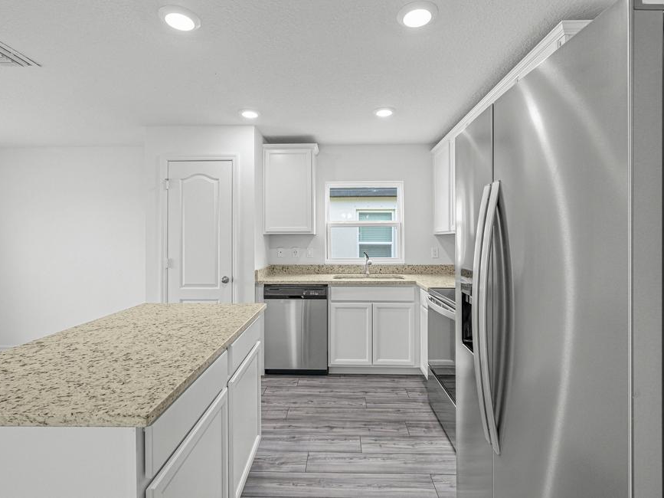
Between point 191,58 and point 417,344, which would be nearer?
point 191,58

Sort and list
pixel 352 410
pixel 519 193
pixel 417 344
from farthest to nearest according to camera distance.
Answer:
pixel 417 344 → pixel 352 410 → pixel 519 193

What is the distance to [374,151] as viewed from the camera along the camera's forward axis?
14.1 ft

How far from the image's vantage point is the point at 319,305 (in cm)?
359

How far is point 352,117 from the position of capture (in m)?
3.32

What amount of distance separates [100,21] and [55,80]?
3.37 feet

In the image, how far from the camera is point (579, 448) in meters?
0.78

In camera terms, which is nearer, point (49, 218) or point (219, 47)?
point (219, 47)

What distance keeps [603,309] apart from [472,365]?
0.73 metres

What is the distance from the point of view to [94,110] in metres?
3.17

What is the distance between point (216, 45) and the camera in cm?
209

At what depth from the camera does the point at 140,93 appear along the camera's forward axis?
2.78 m

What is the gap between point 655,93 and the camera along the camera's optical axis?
634 millimetres

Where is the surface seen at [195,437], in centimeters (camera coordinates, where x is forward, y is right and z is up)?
(112, -42, -58)

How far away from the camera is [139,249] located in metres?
4.44

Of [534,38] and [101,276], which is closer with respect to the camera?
[534,38]

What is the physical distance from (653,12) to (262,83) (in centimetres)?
235

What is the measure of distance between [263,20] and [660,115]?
1793 millimetres

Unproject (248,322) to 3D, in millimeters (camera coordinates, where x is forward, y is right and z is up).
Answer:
(1780, -406, -359)

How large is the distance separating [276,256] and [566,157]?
3.70m

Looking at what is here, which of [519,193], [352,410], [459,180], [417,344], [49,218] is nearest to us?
[519,193]

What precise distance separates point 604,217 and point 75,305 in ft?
17.3

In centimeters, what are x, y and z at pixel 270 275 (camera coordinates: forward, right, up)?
(417, -70, -30)
